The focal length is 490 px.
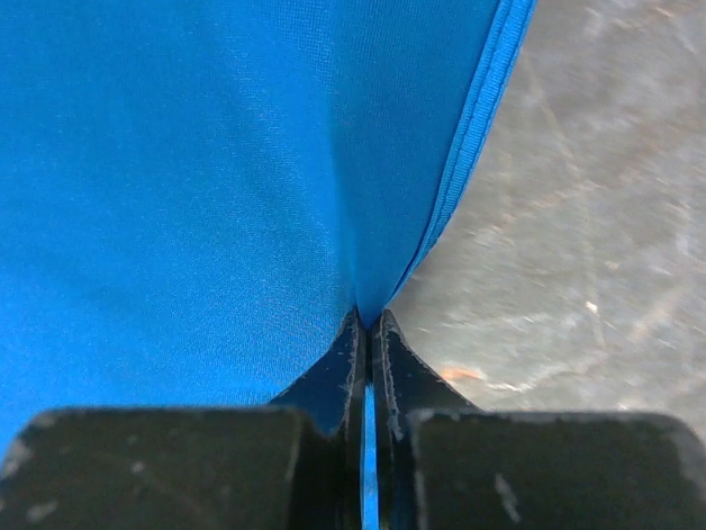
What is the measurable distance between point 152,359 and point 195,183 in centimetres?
6.0

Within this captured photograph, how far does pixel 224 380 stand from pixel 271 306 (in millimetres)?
33

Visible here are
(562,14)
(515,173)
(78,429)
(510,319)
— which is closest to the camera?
(78,429)

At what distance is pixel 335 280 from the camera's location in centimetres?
14.5

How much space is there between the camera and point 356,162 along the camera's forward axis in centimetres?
12.7

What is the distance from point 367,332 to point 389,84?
0.200 feet

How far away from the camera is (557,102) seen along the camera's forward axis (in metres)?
0.125

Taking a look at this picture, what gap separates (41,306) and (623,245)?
0.574 feet

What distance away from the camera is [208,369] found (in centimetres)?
15.7

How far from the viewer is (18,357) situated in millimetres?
147

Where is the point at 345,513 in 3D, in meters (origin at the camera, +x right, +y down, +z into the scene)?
(-0.001, 0.033, 0.065)

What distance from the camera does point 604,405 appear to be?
189 millimetres

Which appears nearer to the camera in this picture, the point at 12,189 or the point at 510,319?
the point at 12,189

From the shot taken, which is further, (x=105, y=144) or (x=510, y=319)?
(x=510, y=319)

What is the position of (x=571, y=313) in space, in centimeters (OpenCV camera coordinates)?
(7.5, 1.7, 16.3)

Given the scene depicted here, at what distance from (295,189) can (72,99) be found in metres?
0.054

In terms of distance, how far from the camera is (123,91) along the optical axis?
11.4cm

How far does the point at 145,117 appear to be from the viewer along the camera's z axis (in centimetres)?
11.7

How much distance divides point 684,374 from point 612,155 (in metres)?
0.107

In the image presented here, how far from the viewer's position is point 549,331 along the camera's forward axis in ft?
0.544

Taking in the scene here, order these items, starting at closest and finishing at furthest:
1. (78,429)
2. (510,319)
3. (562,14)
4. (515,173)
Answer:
1. (78,429)
2. (562,14)
3. (515,173)
4. (510,319)

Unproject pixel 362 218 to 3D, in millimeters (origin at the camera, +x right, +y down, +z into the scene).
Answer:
(3, -13, 135)

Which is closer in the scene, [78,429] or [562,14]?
[78,429]
